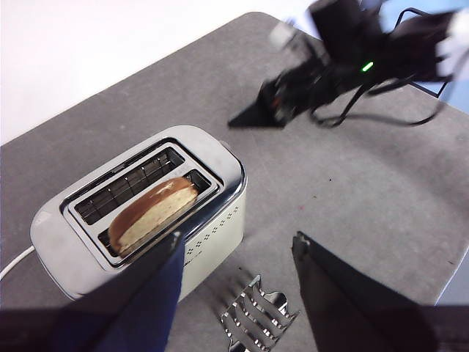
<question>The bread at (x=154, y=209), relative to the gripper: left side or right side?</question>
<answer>Left</answer>
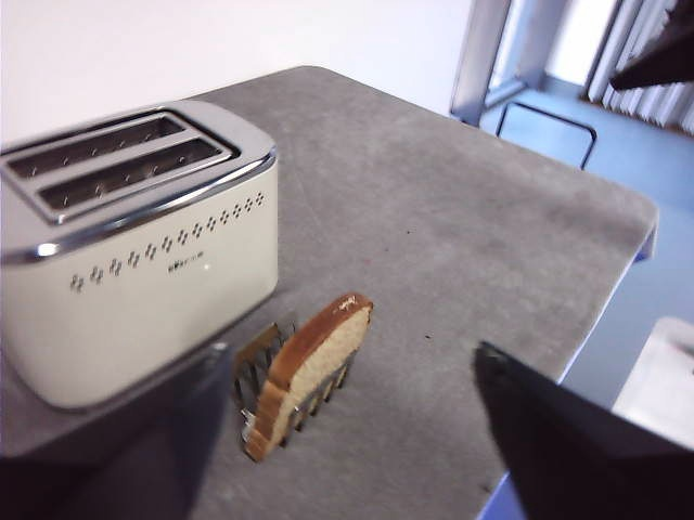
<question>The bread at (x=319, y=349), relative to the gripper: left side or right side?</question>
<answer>Left</answer>
